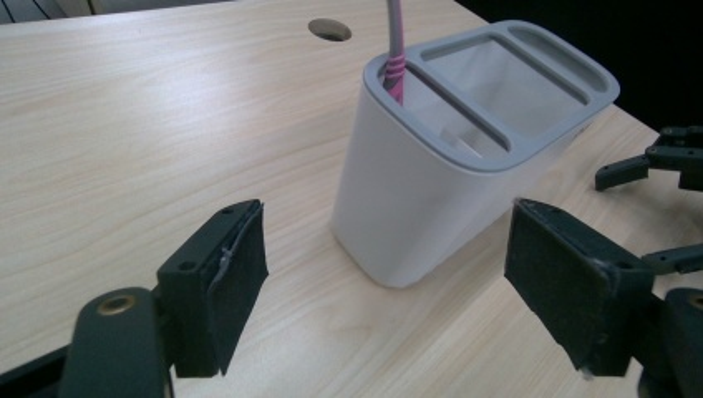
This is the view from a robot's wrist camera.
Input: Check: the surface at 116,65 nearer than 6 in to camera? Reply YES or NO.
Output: NO
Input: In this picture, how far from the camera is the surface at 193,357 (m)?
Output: The camera is 0.070 m from the surface at 193,357.
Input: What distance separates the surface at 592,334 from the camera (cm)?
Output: 6.9 cm from the camera.
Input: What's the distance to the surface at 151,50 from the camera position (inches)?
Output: It's about 12.1 in away.
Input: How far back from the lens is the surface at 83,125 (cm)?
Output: 24.2 cm.
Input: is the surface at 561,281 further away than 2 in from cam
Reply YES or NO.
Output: YES
